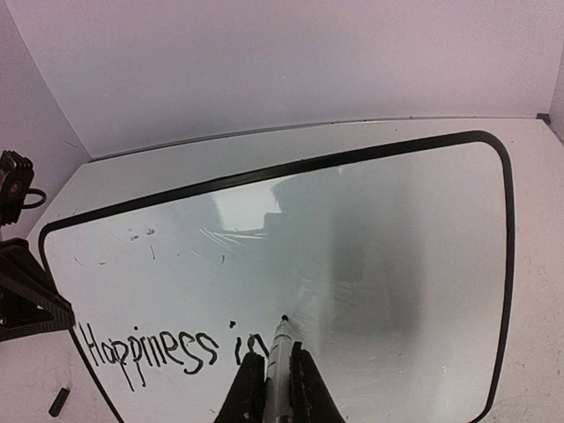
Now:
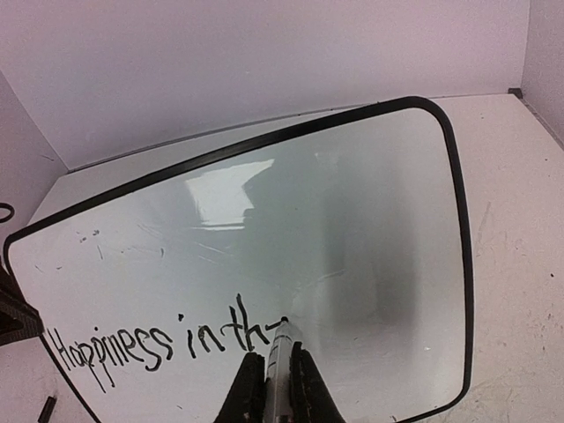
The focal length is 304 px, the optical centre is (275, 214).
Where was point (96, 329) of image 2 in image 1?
[136, 328]
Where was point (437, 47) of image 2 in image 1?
[472, 68]
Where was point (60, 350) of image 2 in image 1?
[90, 345]
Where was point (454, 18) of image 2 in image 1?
[491, 41]
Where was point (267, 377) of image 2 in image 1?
on the gripper
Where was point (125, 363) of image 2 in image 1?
[162, 364]
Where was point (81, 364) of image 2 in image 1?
[112, 361]
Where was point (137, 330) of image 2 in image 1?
[181, 334]
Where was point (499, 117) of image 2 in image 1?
[527, 143]
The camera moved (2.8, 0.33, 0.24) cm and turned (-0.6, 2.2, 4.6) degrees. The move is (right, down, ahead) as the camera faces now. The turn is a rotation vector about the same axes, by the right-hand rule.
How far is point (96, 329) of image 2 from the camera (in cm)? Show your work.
Same point in image 1: (136, 328)
Lens distortion: too large to triangulate
Depth ≈ 16.6 cm
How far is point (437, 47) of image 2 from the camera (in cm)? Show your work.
Same point in image 1: (472, 68)
Lens distortion: too large to triangulate
Depth ≈ 42.7 cm
